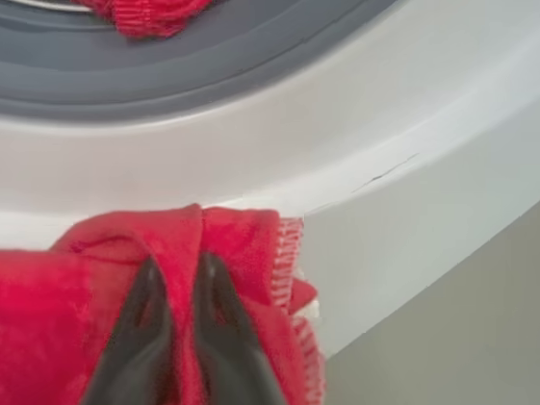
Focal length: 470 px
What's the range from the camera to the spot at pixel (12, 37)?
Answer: Approx. 20.8 cm
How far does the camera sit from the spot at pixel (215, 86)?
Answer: Approx. 21.0 cm
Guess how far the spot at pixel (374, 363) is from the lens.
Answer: Approx. 59.1 cm
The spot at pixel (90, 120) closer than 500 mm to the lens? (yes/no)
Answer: Yes
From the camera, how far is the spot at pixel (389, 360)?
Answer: Approx. 60.6 cm
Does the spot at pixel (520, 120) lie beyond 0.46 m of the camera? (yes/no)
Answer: No
